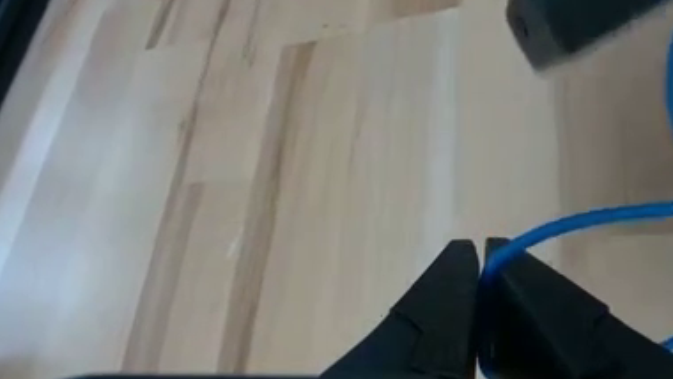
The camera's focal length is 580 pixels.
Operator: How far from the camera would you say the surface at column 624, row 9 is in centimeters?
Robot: The surface at column 624, row 9 sits about 9.4 cm away.
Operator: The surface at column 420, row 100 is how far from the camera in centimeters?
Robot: That's 22.9 cm.
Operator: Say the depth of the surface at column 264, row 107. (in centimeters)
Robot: Maybe 26.5 cm.
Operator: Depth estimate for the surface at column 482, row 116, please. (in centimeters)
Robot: That's 21.3 cm.
